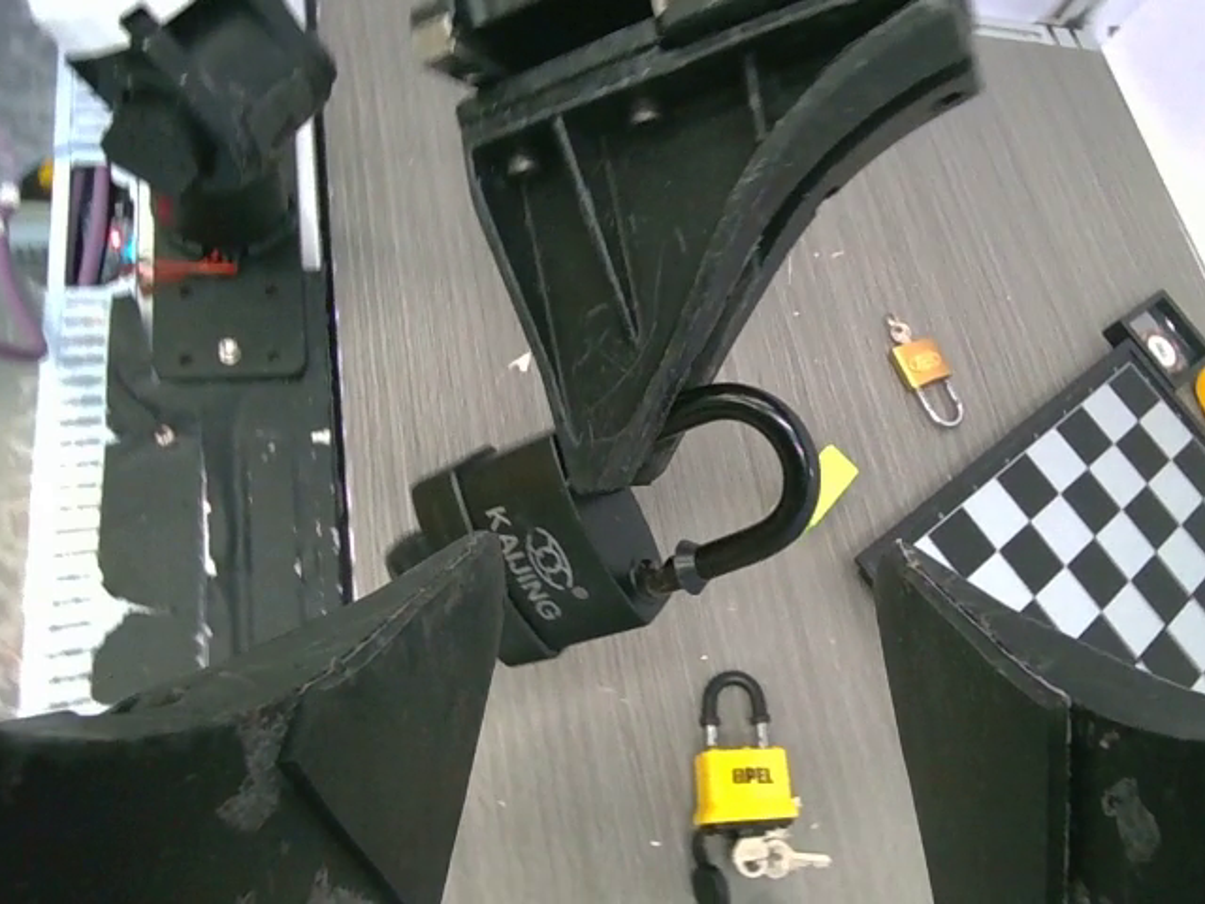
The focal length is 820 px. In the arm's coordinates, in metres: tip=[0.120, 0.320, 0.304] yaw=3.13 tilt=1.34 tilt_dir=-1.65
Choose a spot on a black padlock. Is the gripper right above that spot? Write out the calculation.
Black padlock: pixel (592, 582)
Spot straight below the gripper: (626, 615)
Offset right in the picture ≈ -0.009 m
Offset up in the picture ≈ 0.007 m
Picture right, in the arm's axes = (cos(yaw), sin(yaw)) = (cos(3.13), sin(3.13)) = (-1.000, 0.012)
Picture up, in the arm's axes = (-sin(yaw), cos(yaw)) = (-0.012, -1.000)
Move = offset right × picture right + offset up × picture up = -0.009 × (-1.000, 0.012) + 0.007 × (-0.012, -1.000) = (0.009, -0.007) m
Target = tip + move = (0.120, 0.320) + (0.009, -0.007) = (0.129, 0.313) m
Distance to move = √(0.009² + (-0.007)²) = 0.011 m
Lined up (within 0.02 m)? 0.011 < 0.02, so yes
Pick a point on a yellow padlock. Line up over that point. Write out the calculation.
Yellow padlock: pixel (748, 801)
Spot straight below the gripper: (626, 615)
Offset right in the picture ≈ 0.107 m
Offset up in the picture ≈ -0.030 m
Picture right, in the arm's axes = (cos(yaw), sin(yaw)) = (cos(3.13), sin(3.13)) = (-1.000, 0.012)
Picture up, in the arm's axes = (-sin(yaw), cos(yaw)) = (-0.012, -1.000)
Move = offset right × picture right + offset up × picture up = 0.107 × (-1.000, 0.012) + (-0.030) × (-0.012, -1.000) = (-0.107, 0.031) m
Target = tip + move = (0.120, 0.320) + (-0.107, 0.031) = (0.013, 0.351) m
Distance to move = √((-0.107)² + 0.031²) = 0.111 m
Lined up before moving (within 0.02 m)? 0.111 ≥ 0.02, so no
